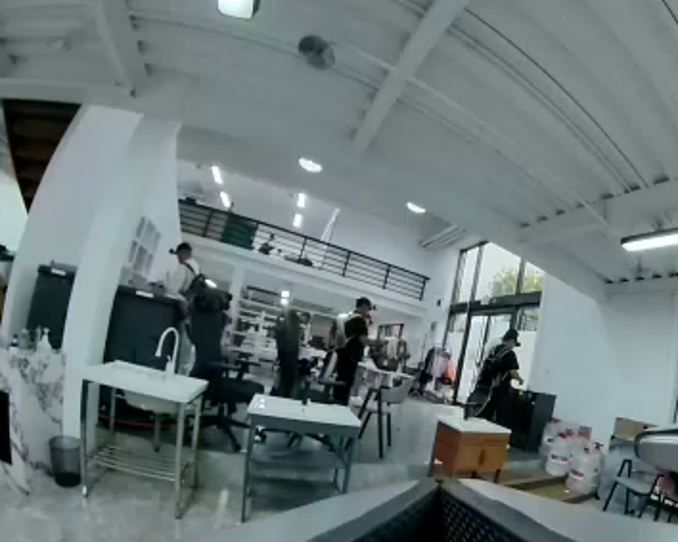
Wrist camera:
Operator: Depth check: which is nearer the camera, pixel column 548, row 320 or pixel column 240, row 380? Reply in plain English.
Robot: It looks like pixel column 240, row 380 is nearer.
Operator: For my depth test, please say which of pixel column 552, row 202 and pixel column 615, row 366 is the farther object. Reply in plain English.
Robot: That's pixel column 615, row 366.
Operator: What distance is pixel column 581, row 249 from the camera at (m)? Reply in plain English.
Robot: Approximately 2.72 m.
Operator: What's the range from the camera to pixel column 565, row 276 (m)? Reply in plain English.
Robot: It's about 2.98 m away.
